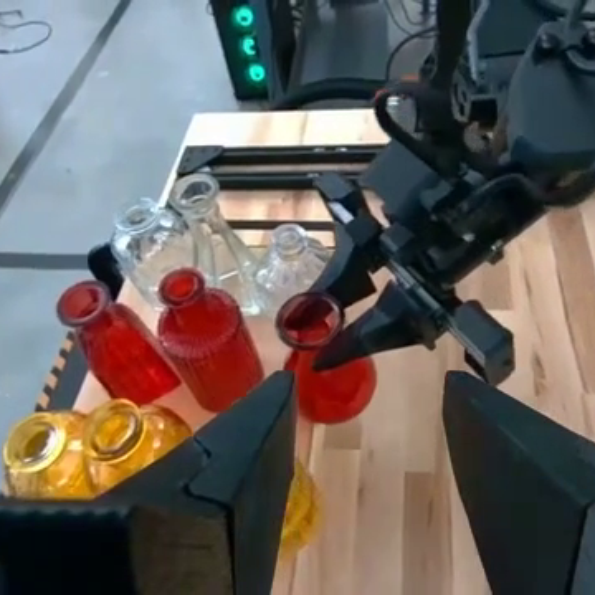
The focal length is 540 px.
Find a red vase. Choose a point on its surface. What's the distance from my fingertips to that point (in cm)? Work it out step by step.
Where the fingertips would meet: at (378, 396), depth: about 11.0 cm
Red vase: at (133, 371), depth: about 38.6 cm
Ahead = object depth - fingertip depth = 38.6 - 11.0 = 27.6 cm
Right of the fingertips: about -15.2 cm
Down from the fingertips: about 3.1 cm
Straight-line distance = sqrt(ahead^2 + right^2 + down^2) = sqrt(27.6^2 + (-15.2)^2 + 3.1^2) = 31.7 cm
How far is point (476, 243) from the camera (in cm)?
32.9
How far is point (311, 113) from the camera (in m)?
0.863
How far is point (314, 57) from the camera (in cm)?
238.7
